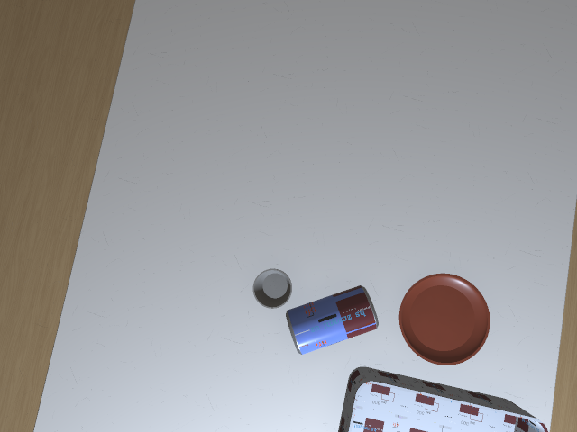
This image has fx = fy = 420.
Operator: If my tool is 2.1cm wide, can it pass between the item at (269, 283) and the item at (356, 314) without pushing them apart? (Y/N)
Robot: N.
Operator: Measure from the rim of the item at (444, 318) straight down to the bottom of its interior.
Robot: 1.0cm.
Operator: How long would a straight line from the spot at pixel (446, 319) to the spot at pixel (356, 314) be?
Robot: 16.0cm.
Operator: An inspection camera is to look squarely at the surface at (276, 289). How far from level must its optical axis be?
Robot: 90 deg.
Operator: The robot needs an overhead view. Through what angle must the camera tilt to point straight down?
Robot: 6 deg.
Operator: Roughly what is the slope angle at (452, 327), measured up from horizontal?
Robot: 0 deg.
